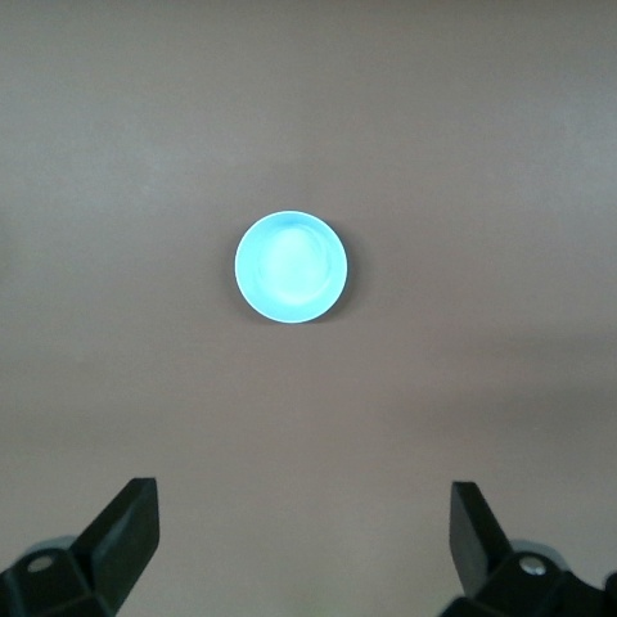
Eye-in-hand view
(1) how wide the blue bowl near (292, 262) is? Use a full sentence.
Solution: The real width of the blue bowl near (292, 262) is roughly 12.2 cm.
